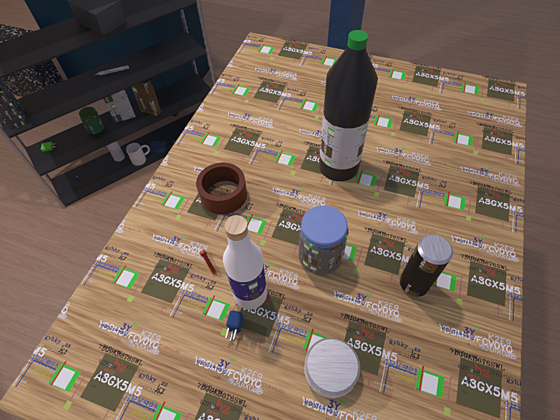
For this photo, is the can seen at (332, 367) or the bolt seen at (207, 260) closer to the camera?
the can

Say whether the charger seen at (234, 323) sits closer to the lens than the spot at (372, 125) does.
yes

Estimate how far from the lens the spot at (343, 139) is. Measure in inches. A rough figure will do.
30 in

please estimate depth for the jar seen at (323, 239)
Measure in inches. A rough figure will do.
26 in

